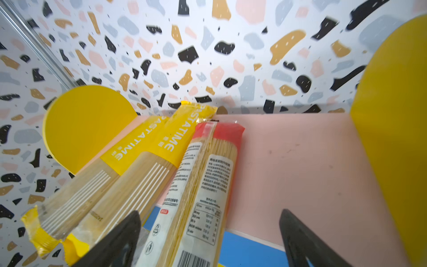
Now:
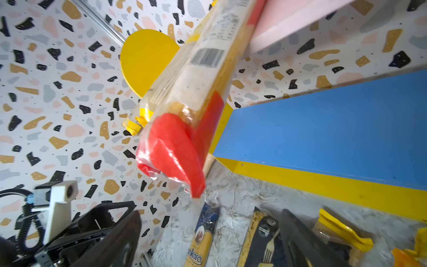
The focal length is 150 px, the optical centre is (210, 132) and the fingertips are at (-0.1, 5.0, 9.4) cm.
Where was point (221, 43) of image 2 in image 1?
[207, 250]
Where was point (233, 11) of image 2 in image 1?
[216, 197]
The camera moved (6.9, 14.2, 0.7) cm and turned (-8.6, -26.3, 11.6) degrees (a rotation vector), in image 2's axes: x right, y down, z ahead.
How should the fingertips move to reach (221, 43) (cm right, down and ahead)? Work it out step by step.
Same point in image 1: (207, 250)
Lens distortion: small
Corrected for the turn = (207, 250) rotated by (8.6, 26.3, -11.6) degrees = (300, 221)
Shift in y = 221 - 43 = 178 px
Pixels from centre = 221 - 132 = 89 px
Depth = (focal length × move down - pixels from centre × move ahead) / shift = (150 × 14.2 - 89 × 0.7) / 178 = (2130 - 62.3) / 178 = 2067.7 / 178 = 11.6 cm
Right of the camera ≈ 0.9 cm
Down from the camera ≈ -6.4 cm
Offset = (right, down, depth) - fingertips = (0.9, -6.4, 11.6) - (-0.1, 5.0, 9.4) = (1.0, -11.4, 2.2) cm
Would the fingertips close on that exact spot? no
